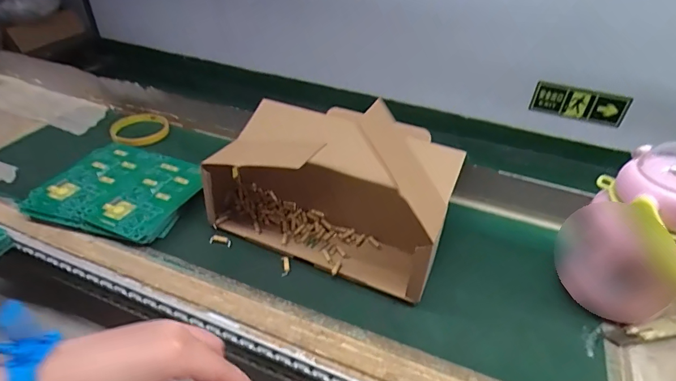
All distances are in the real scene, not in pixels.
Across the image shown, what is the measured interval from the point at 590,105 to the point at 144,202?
1.74m

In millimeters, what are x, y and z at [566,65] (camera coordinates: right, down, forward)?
(919, -502, 1711)

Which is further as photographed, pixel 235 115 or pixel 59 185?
pixel 235 115

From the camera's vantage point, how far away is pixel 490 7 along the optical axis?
4.693ft

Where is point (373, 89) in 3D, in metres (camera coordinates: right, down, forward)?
(0.141, -0.395, 1.662)

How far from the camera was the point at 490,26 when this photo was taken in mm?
1503

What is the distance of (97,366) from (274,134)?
308mm

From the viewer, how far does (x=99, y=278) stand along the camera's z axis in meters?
0.46

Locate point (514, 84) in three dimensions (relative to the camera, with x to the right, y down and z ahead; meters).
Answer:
(0.724, -0.434, 1.740)

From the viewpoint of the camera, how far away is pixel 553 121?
180.2 cm

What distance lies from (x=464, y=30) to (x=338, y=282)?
4.193 feet

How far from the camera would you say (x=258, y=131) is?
19.95 inches

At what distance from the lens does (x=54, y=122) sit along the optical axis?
0.72m

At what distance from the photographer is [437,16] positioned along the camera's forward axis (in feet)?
4.41

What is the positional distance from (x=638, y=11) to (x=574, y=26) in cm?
23.6

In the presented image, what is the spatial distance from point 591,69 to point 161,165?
1771 millimetres

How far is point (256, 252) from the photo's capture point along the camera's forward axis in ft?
1.62

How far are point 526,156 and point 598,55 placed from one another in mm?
501

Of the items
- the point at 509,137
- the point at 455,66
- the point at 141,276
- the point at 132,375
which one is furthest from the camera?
the point at 509,137

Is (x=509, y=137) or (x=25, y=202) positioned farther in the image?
(x=509, y=137)

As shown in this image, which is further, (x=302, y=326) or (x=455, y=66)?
(x=455, y=66)

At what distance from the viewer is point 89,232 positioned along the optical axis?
49.2cm

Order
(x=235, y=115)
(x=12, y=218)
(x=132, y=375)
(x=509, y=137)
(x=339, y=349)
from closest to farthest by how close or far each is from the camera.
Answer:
(x=132, y=375), (x=339, y=349), (x=12, y=218), (x=235, y=115), (x=509, y=137)
